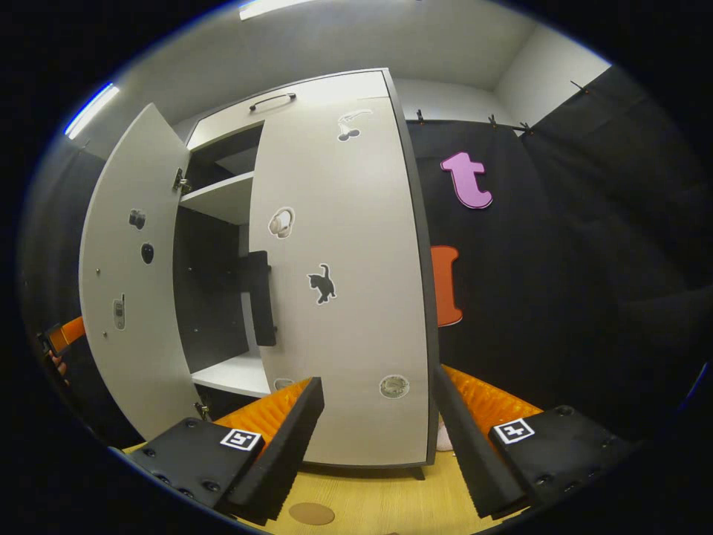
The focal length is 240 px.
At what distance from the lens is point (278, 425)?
0.272 feet

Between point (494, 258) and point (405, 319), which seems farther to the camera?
point (494, 258)

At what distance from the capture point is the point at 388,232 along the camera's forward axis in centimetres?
30.8

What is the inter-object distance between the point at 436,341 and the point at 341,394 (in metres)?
0.166

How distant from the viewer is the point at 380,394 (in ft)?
0.970

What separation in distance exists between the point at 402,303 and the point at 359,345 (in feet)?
0.286

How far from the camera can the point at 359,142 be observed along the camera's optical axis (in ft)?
1.067

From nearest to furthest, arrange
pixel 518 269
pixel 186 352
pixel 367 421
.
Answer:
pixel 367 421 → pixel 186 352 → pixel 518 269

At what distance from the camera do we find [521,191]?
72.2 cm

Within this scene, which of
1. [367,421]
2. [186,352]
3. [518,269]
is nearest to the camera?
[367,421]

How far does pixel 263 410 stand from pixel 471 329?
82.6cm

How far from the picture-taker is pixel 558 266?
67.3 centimetres

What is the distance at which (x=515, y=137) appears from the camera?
0.734m

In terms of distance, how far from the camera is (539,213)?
698 mm

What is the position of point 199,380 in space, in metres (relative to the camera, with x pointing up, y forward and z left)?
(-0.286, 0.391, 0.362)

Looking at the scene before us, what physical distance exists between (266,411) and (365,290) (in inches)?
8.89

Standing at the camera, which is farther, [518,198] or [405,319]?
[518,198]

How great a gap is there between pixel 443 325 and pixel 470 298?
0.149m

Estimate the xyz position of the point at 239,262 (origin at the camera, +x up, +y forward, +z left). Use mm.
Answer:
(19, 679, 367)

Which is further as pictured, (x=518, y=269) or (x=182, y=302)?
(x=518, y=269)

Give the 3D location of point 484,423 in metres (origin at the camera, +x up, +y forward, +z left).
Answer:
(-0.077, 0.069, -0.054)

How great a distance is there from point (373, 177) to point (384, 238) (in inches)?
4.10

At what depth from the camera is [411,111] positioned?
88.1 centimetres
